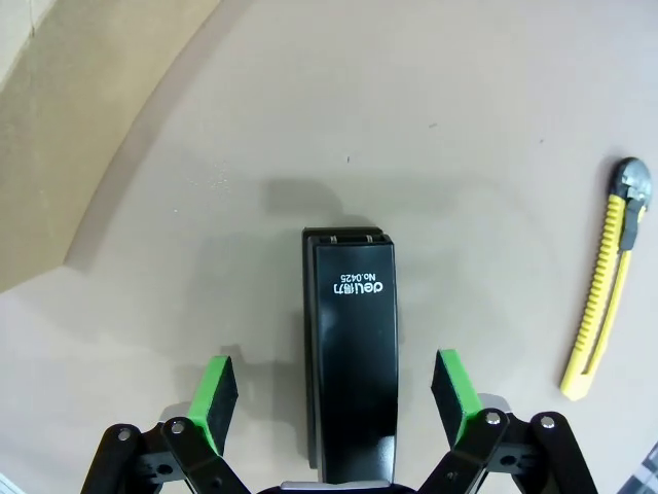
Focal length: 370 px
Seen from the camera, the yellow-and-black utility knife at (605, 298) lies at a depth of 17.1 centimetres.
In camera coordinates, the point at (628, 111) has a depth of 16.9 centimetres.
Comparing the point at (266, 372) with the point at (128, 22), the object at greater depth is the point at (266, 372).
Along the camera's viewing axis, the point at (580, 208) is 17.3 centimetres out.
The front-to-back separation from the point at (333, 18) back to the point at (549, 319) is 4.3 centimetres.
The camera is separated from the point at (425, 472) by 19.3 centimetres.
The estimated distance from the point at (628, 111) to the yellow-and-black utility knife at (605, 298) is 12.0 centimetres.
